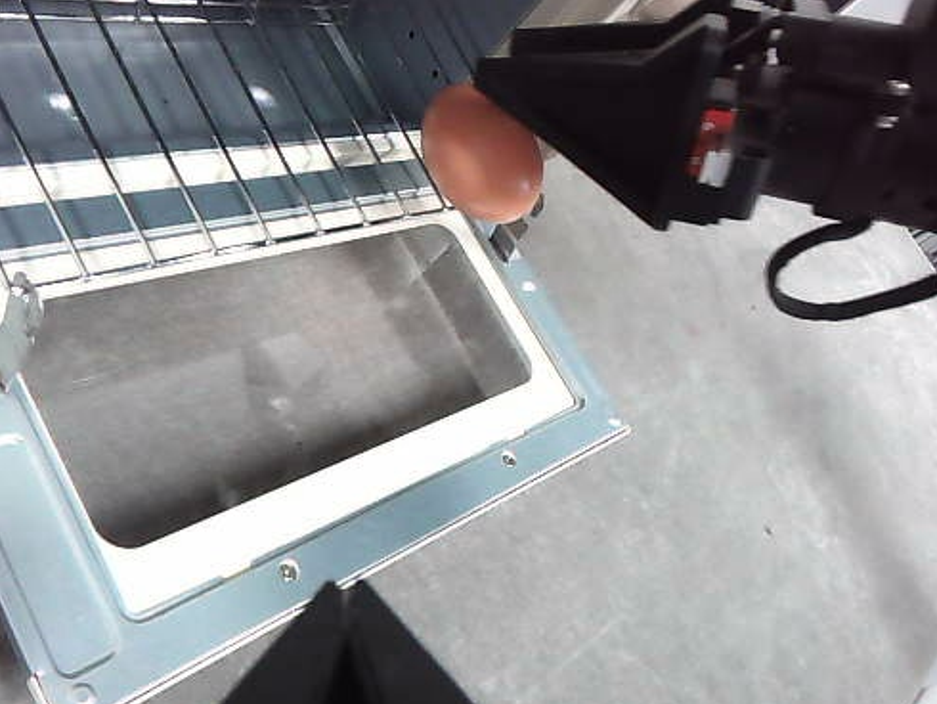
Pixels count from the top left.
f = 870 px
Between the egg seen at (482, 150) and the door seen at (297, 507), the distance is 0.146 m.
Judging from the image, the egg is about 0.056 m long.
For the egg, the width is 0.038 m.
The range from the camera to the door is 0.302 m.
